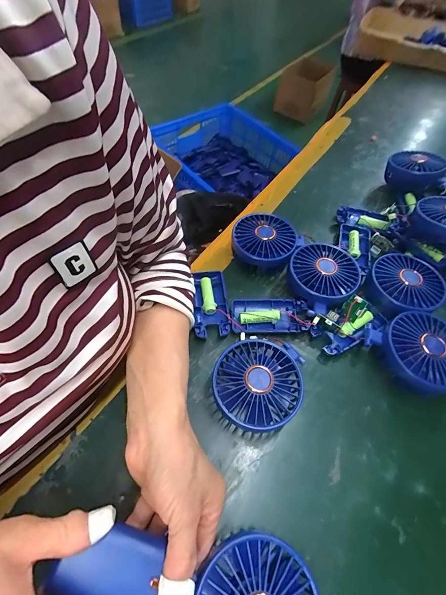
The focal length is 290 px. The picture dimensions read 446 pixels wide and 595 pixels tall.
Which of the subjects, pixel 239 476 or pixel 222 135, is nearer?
pixel 239 476

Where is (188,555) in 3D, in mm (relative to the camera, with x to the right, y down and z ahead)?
(-22, 168, 188)

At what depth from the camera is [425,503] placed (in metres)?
0.266

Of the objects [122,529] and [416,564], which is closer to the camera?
[122,529]

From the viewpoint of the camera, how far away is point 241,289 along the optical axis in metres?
0.394

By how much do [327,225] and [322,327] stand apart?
0.208 meters

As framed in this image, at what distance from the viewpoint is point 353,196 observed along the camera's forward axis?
520 mm

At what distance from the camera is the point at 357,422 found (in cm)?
30.3

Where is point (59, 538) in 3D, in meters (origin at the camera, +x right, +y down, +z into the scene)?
(-0.099, 0.146, 0.176)

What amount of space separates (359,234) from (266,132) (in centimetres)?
110.0

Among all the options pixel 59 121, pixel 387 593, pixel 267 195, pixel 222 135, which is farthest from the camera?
pixel 222 135

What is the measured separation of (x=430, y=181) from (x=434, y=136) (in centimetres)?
24.4

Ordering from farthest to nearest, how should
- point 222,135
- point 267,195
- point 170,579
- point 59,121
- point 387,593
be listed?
point 222,135, point 267,195, point 387,593, point 170,579, point 59,121

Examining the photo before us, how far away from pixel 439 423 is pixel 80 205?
39.0 centimetres

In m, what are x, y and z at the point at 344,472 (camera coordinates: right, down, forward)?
(0.116, 0.167, 0.276)

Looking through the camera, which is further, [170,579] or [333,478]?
[333,478]

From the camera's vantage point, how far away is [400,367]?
30.0 cm

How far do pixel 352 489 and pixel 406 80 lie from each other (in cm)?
102.5

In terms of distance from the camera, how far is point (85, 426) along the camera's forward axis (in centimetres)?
28.5

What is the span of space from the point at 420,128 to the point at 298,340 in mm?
597

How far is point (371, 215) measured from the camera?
461mm

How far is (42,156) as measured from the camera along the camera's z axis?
0.146m

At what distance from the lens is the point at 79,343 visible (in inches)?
8.05
